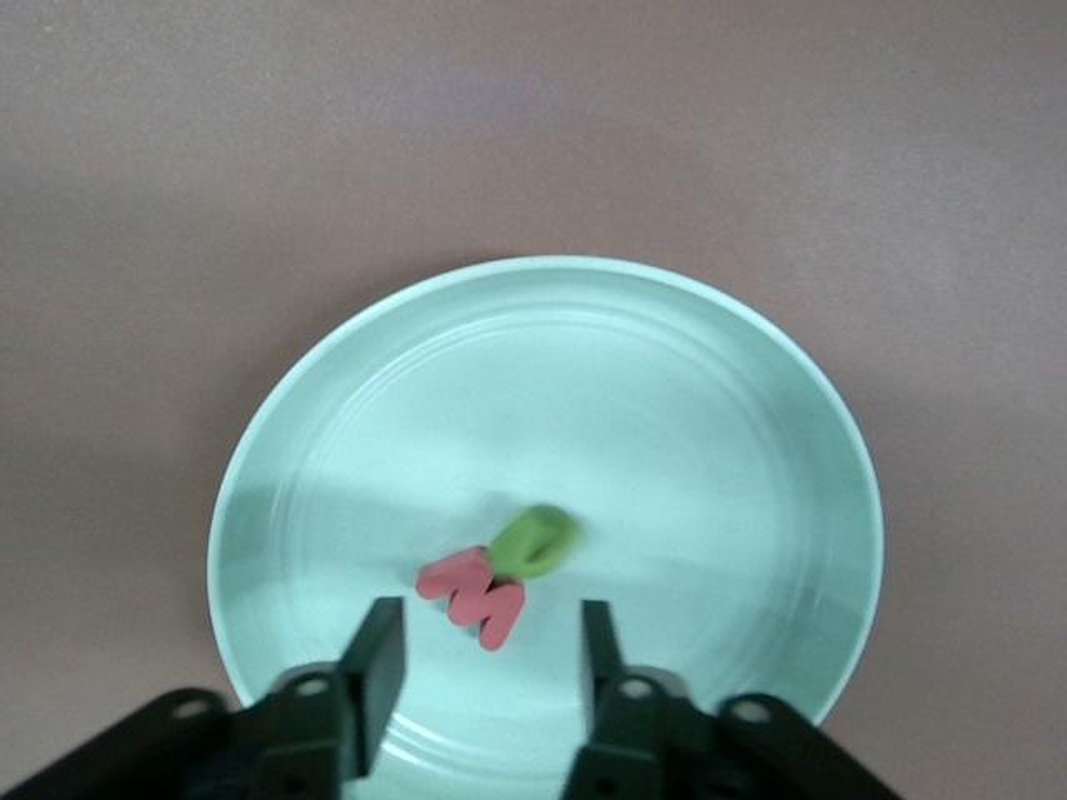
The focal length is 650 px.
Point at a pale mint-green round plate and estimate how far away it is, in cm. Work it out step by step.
Location: (606, 390)
Endpoints: (214, 618), (858, 431)
Size in pixels = sqrt((858 - 214)^2 + (618 - 431)^2) = 671 px
Physical size ≈ 19.1 cm
Distance from the camera = focal length * physical size / size in pixels = 650 * 19.1 / 671 = 18.5 cm
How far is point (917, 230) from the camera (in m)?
0.196
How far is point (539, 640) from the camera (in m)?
0.218
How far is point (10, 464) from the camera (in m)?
0.194
